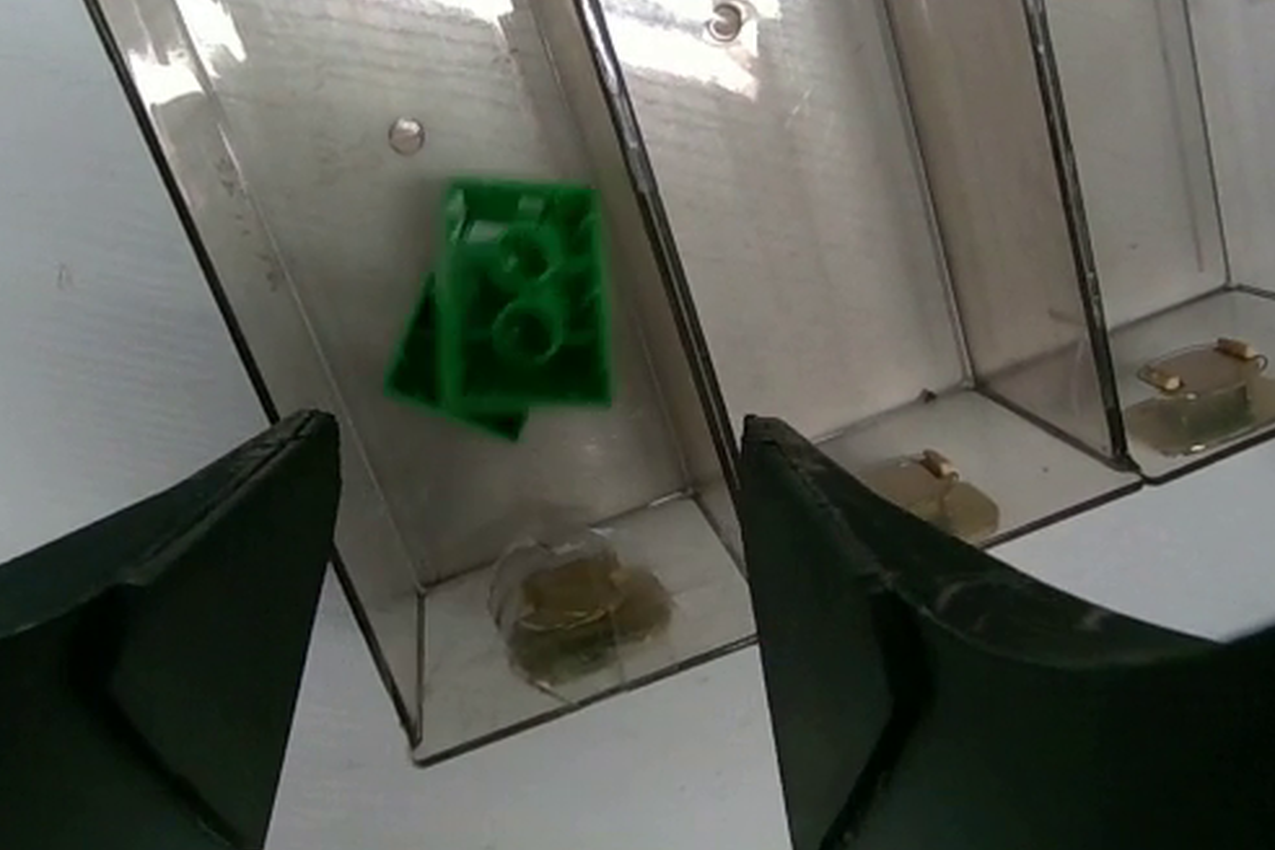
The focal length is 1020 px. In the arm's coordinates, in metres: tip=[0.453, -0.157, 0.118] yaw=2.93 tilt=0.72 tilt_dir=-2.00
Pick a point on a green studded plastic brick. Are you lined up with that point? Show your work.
Green studded plastic brick: at (524, 273)
Spot straight below the gripper: (493, 353)
Gap right in the picture ≈ 0.007 m
Gap up in the picture ≈ 0.016 m
Picture right, in the arm's axes = (cos(yaw), sin(yaw)) = (cos(2.93), sin(2.93)) = (-0.978, 0.210)
Picture up, in the arm's axes = (-sin(yaw), cos(yaw)) = (-0.210, -0.978)
Move = gap right * picture right + gap up * picture up = 0.007 * (-0.978, 0.210) + 0.016 * (-0.210, -0.978) = (-0.010, -0.014) m
New position = tip + move = (0.453, -0.157) + (-0.010, -0.014) = (0.443, -0.171) m
Length of the move = sqrt((-0.010)^2 + (-0.014)^2) = 0.017 m
Lined up (within 0.02 m)? 0.017 < 0.02, so yes
